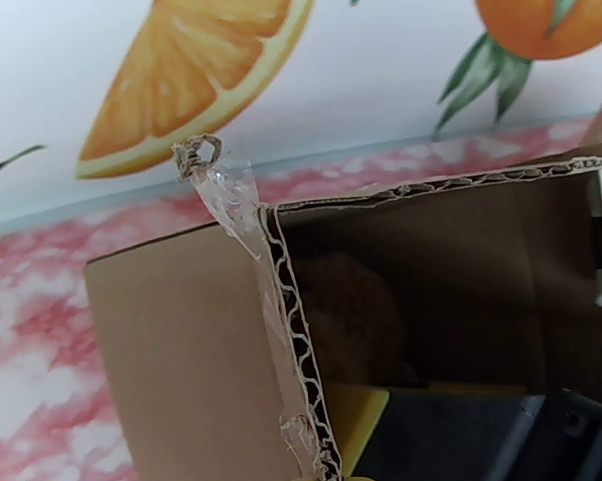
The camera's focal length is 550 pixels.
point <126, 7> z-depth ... 37.5 cm.
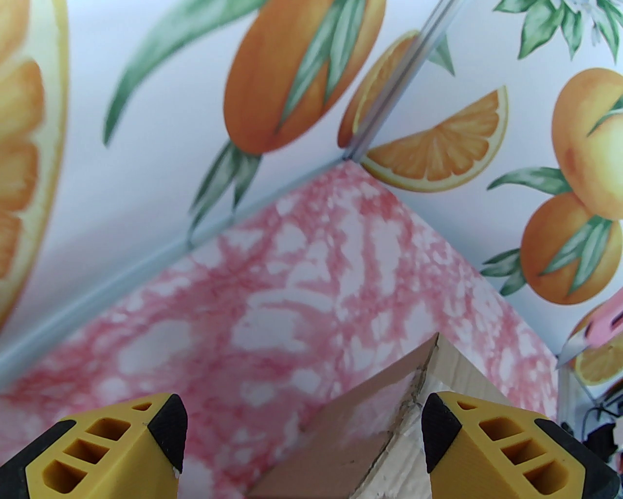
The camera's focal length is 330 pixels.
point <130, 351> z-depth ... 26.1 cm.
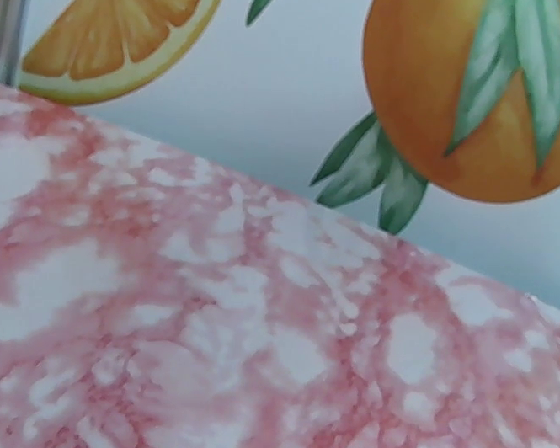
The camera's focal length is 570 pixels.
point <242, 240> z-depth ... 41.4 cm.
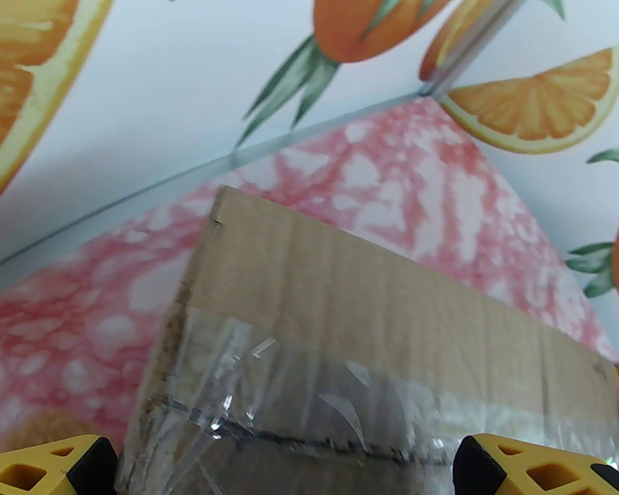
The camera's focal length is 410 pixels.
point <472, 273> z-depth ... 43.2 cm.
